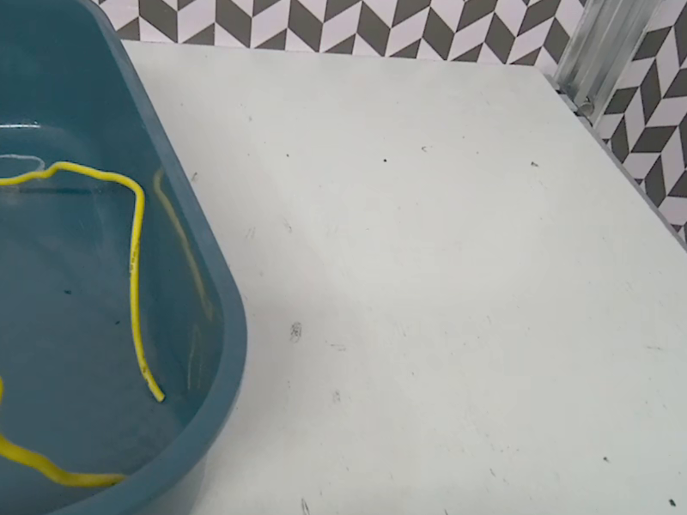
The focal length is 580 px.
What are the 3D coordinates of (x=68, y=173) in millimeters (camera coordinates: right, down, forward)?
(-136, -38, 279)

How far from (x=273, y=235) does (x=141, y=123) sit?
112 mm

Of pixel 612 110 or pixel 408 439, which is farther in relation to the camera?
pixel 612 110

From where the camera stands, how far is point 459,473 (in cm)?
21.5

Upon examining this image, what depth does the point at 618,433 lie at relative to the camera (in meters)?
0.243

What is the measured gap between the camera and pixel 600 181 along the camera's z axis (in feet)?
1.360

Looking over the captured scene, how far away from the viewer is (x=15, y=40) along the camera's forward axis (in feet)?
0.897

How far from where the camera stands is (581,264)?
0.336m

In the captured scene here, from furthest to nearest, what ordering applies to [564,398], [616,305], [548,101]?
1. [548,101]
2. [616,305]
3. [564,398]

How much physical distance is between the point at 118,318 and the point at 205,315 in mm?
79

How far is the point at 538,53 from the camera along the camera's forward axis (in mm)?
505

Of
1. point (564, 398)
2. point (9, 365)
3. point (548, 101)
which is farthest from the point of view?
point (548, 101)

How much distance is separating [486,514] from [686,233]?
308 mm

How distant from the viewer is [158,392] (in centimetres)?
20.1

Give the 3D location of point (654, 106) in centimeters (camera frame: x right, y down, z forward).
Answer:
(22.2, -9.9, 46.3)

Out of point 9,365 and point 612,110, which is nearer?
point 9,365

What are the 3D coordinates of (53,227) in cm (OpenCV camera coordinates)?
(-13.4, -1.2, 25.7)

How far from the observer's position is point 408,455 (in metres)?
0.216

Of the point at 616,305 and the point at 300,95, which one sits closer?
the point at 616,305

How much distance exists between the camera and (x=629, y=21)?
1.541 ft

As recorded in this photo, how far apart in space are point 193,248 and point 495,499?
13.6cm

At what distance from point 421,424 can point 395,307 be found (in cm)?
6.2

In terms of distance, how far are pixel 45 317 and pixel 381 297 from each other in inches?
5.98
